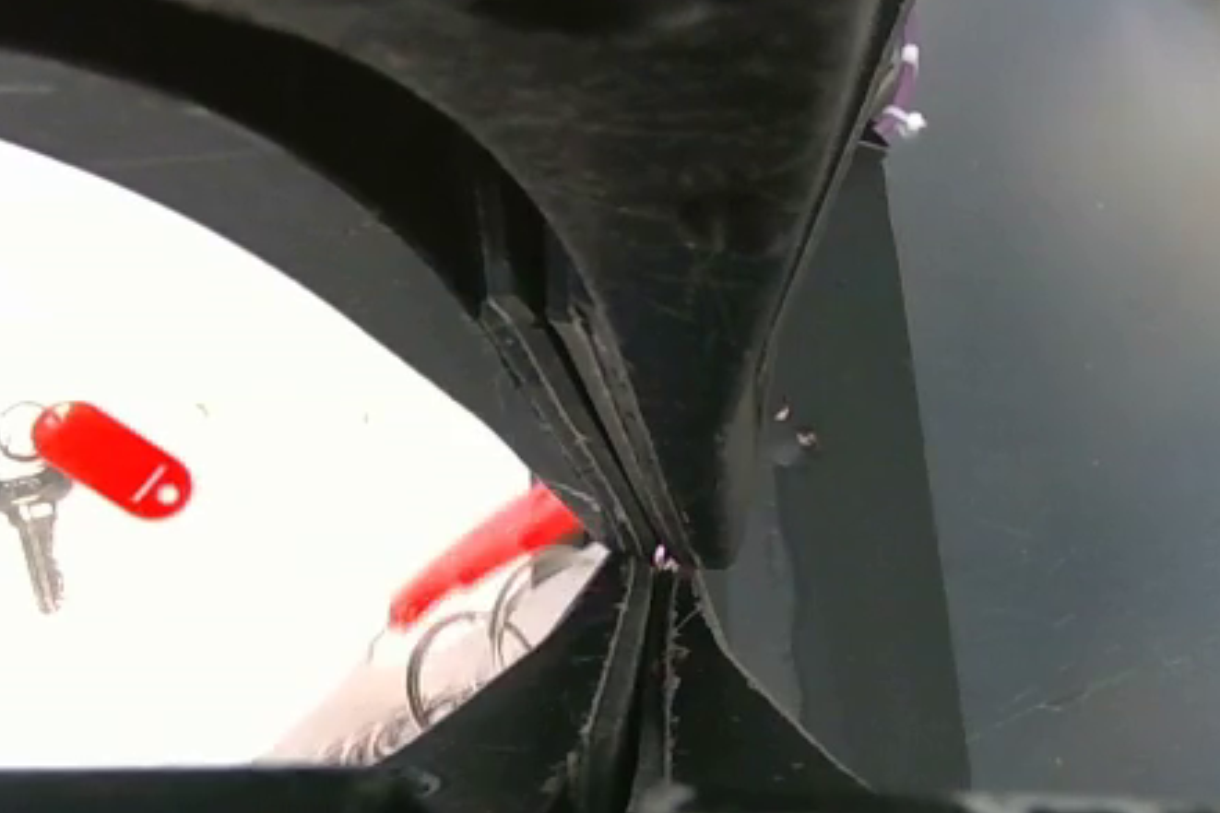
<question>Does the width of the red toothed key near (106, 457) exceed 1 centimetre?</question>
<answer>Yes.</answer>
<question>i want the red toothed key near (106, 457) where the small silver key near (15, 488) is. how far left/right, up/down and forward/back in camera terms? [centimeters] Roughly is fine.</question>
<answer>Left by 2 centimetres, down by 1 centimetre and back by 1 centimetre.</answer>
